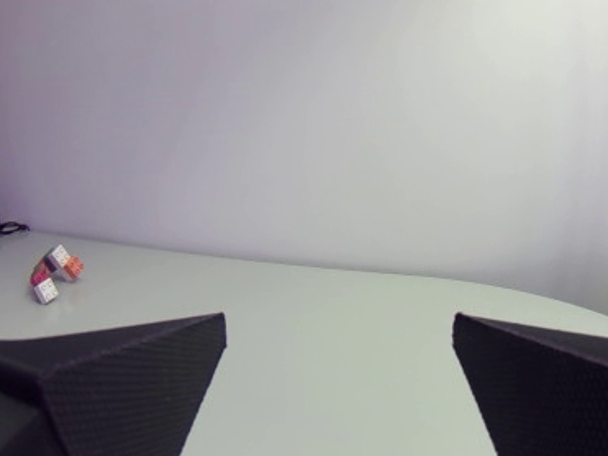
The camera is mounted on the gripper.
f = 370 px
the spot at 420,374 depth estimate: 40.2 cm
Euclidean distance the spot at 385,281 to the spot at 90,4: 105.7 cm
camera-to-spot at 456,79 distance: 68.9 cm
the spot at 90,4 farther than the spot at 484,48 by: 11.5 cm
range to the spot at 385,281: 71.9 cm
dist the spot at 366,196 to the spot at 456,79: 31.6 cm
